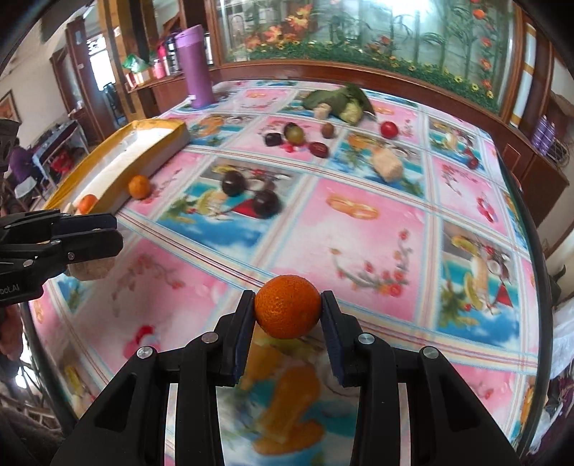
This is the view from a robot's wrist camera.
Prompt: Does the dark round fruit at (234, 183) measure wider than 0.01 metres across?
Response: Yes

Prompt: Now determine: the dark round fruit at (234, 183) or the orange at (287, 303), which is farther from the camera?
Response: Between the dark round fruit at (234, 183) and the orange at (287, 303), the one lying at greater depth is the dark round fruit.

